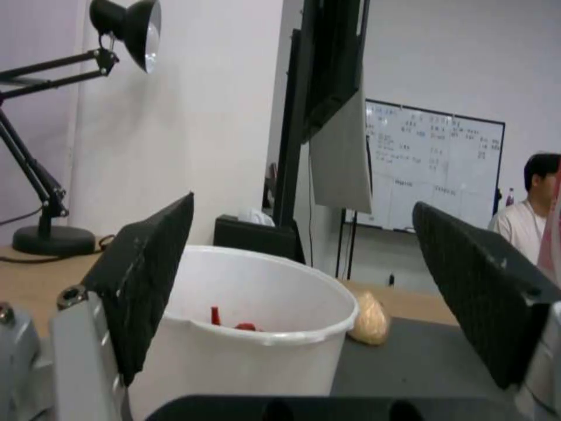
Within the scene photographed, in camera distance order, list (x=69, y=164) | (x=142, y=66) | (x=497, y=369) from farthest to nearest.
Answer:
(x=69, y=164) → (x=142, y=66) → (x=497, y=369)

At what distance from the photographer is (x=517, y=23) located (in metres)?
2.88

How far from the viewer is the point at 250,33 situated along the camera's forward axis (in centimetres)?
81.1

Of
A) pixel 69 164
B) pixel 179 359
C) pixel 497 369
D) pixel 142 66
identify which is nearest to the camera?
pixel 497 369

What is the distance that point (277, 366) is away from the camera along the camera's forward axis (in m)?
0.20

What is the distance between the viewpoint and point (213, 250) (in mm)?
390

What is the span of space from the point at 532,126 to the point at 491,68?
2.072ft

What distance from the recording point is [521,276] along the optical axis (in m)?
0.08

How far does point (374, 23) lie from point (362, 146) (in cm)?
162.8

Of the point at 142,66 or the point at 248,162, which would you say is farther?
the point at 248,162

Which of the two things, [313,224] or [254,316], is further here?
[313,224]

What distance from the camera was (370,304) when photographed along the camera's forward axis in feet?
1.51

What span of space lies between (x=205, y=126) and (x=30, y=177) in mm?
410

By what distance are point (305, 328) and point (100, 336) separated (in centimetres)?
29.9

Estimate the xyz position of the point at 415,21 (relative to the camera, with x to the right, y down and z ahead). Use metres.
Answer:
(1.366, -1.425, 2.847)

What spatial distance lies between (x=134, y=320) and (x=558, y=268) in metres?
0.59

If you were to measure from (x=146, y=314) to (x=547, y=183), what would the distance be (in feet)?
8.20

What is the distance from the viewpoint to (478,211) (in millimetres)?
2934

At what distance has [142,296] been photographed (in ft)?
0.29

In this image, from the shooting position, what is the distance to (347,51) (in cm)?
79.6

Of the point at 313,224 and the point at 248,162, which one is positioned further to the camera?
the point at 313,224

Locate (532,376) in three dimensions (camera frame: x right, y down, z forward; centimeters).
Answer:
(6.6, 3.2, 7.3)

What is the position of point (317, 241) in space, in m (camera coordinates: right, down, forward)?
(0.408, 0.255, 3.081)
